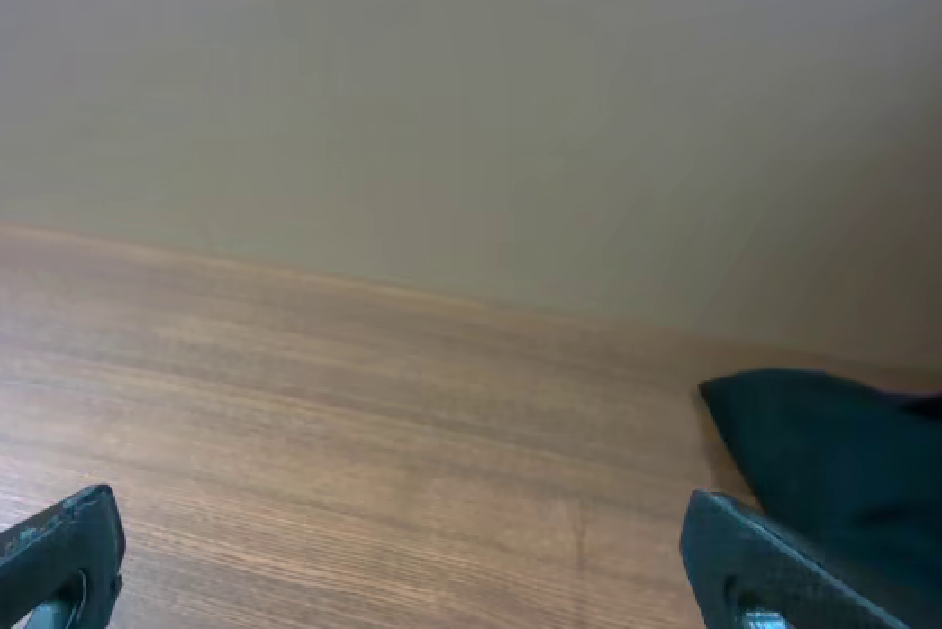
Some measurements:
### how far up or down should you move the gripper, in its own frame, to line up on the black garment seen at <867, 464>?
0.16 m down.

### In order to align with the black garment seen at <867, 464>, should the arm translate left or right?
Right.

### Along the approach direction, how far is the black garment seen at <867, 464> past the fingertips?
~0.20 m.

